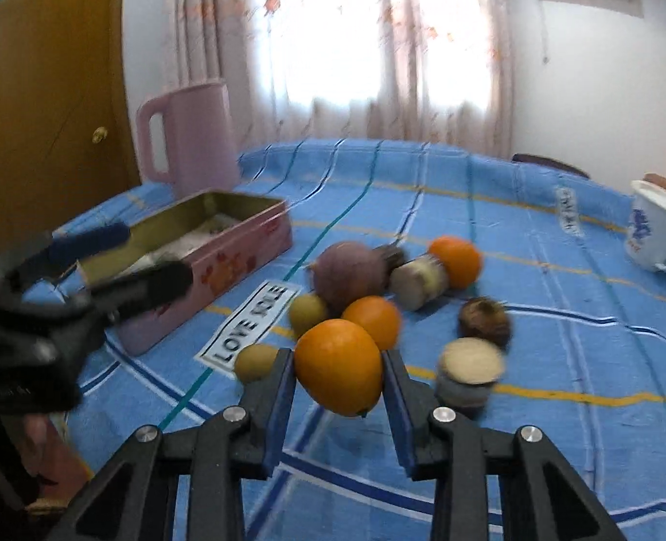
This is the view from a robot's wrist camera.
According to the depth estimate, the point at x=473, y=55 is 149.3 cm from the camera.
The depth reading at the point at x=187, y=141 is 44.5 cm.
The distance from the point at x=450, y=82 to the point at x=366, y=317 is 194.5 cm.
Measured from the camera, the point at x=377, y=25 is 110.2 cm away.
